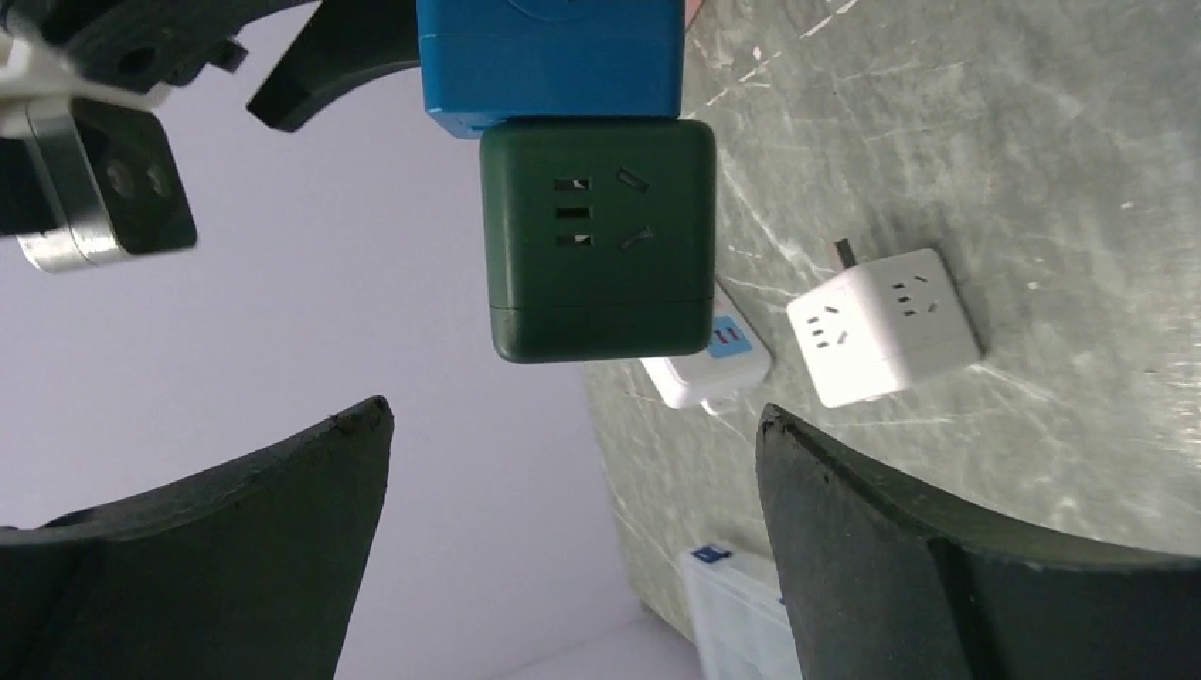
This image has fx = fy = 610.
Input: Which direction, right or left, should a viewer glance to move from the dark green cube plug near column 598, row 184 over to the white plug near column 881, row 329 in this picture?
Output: right
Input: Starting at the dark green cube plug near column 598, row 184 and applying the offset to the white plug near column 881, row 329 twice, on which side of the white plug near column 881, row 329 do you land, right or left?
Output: right
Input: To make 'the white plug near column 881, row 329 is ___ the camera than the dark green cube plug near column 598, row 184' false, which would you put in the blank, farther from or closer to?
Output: closer to
